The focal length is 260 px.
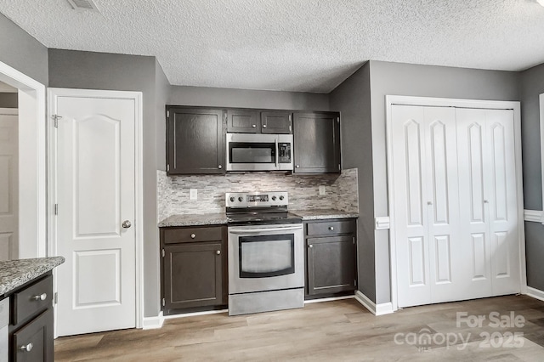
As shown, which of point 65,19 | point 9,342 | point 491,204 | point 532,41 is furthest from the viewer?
point 491,204

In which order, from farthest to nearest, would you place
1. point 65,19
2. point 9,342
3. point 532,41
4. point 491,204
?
point 491,204, point 532,41, point 65,19, point 9,342

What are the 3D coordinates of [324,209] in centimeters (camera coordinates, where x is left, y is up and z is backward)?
(-72, -39, -365)

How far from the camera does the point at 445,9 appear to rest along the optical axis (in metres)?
1.93

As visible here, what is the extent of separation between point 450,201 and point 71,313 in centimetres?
385

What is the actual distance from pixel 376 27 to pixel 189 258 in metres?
2.67

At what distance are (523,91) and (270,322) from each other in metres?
3.79

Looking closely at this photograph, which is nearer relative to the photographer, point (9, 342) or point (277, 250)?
point (9, 342)

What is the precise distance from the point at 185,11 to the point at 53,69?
4.76 ft

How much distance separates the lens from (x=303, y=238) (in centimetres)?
291

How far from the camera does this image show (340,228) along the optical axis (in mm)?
2979

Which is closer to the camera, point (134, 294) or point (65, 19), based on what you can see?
point (65, 19)

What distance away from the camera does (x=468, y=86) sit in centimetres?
295

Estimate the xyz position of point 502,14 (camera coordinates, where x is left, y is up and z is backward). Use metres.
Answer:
(-1.75, 1.26, -2.00)

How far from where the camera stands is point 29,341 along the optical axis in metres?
1.19

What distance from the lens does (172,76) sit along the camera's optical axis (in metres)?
3.08

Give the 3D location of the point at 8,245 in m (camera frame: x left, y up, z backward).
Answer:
(2.54, -0.62, -2.56)

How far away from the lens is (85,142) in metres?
2.39

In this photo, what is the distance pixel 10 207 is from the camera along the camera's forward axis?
2.59 metres

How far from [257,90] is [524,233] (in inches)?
143

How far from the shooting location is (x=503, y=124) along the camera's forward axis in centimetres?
301

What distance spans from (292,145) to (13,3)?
263 centimetres
